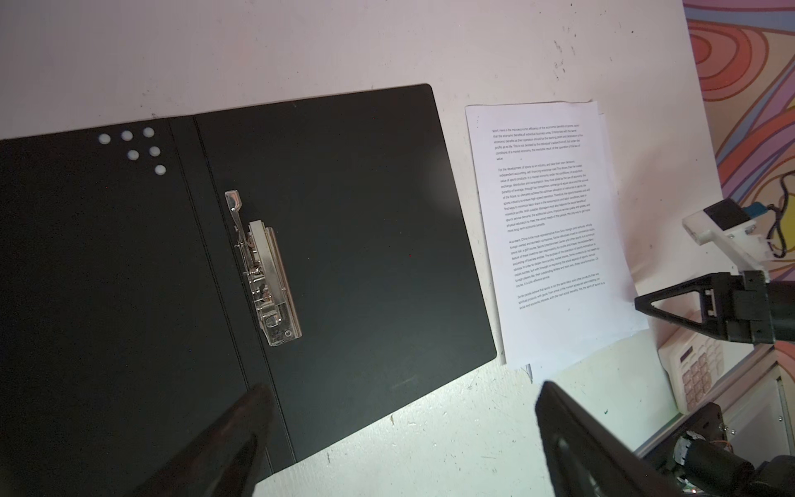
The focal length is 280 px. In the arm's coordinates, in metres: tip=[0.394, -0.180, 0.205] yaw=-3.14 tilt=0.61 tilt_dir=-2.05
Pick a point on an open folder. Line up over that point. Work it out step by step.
Open folder: at (365, 215)
Where the gripper would land: (336, 314)
Error right in the picture: about 0.027 m
Error up in the picture: about 0.092 m
Picture right, in the arm's axes = (cos(yaw), sin(yaw)) = (cos(-3.14), sin(-3.14)) = (-1.000, -0.002)
Picture up, in the arm's axes = (-sin(yaw), cos(yaw)) = (0.002, -1.000)
Move = error right * picture right + error up * picture up = 0.027 * (-1.000, -0.002) + 0.092 * (0.002, -1.000) = (-0.027, -0.092) m
New position = tip + move = (0.394, -0.180) + (-0.027, -0.092) = (0.367, -0.272) m
Length of the move = sqrt((-0.027)^2 + (-0.092)^2) = 0.096 m
Lined up before moving (within 0.02 m)? 0.096 >= 0.02, so no
